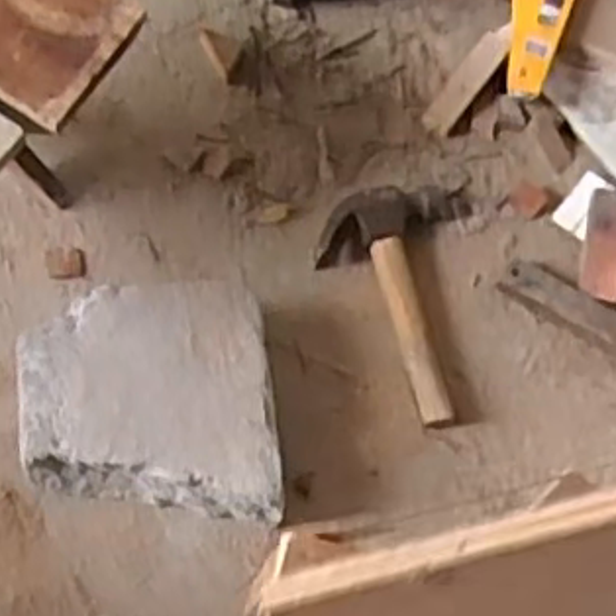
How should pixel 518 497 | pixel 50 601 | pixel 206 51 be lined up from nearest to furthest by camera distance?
pixel 50 601, pixel 518 497, pixel 206 51

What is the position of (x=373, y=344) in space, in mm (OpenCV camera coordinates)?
(55, 32, 963)

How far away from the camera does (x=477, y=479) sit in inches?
36.56

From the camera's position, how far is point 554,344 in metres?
0.980

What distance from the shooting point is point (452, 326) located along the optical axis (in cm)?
98.2

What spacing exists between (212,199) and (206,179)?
0.069ft

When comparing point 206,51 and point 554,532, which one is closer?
point 554,532

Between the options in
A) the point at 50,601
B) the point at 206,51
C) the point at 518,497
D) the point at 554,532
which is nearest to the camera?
the point at 554,532

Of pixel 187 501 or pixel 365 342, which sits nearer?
pixel 187 501

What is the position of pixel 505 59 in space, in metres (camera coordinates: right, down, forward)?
(0.173, -0.219, 1.055)

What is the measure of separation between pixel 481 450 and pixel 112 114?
17.33 inches

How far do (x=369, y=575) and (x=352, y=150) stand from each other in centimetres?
67.1

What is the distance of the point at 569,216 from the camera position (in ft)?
3.403

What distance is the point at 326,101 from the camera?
1052mm

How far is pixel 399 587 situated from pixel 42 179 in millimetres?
643

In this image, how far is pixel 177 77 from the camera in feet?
3.406

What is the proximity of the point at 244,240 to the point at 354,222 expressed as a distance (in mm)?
97

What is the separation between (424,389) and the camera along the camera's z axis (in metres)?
0.927

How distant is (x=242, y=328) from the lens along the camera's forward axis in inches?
34.61

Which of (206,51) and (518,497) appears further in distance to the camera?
(206,51)

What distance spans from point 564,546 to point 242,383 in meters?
0.465

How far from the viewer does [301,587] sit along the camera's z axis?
416 mm

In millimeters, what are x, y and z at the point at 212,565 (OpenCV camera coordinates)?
(-76, 208, 871)
